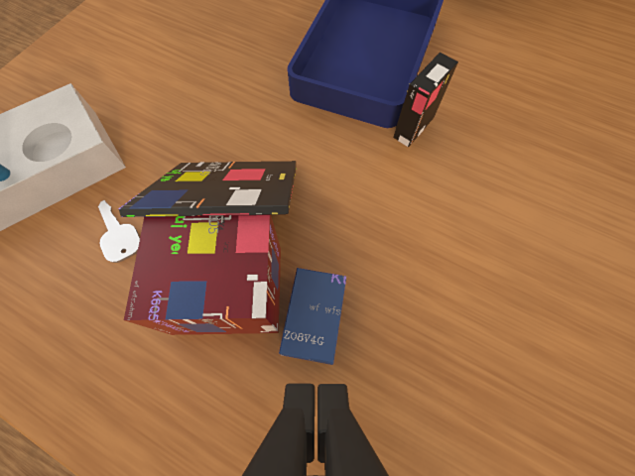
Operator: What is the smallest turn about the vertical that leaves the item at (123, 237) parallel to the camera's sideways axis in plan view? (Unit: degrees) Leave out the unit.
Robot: 58
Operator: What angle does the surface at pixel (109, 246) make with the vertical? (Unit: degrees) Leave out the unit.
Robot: 90
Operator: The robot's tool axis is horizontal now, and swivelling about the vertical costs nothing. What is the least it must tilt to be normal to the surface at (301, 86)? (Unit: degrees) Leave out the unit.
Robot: 0
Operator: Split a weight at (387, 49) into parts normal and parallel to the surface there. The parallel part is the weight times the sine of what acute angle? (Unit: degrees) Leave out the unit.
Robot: 0
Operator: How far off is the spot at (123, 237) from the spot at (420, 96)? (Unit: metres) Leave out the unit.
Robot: 0.23
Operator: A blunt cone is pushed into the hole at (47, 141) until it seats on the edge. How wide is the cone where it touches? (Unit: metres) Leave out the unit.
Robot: 0.03
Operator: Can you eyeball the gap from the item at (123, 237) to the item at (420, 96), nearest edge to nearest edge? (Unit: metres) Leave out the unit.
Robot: 0.21
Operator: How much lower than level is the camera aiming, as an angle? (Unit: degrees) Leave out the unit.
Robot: 67
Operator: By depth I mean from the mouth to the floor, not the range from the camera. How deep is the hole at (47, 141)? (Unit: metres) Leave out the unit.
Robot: 0.01
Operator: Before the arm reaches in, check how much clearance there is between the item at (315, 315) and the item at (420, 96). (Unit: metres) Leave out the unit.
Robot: 0.13
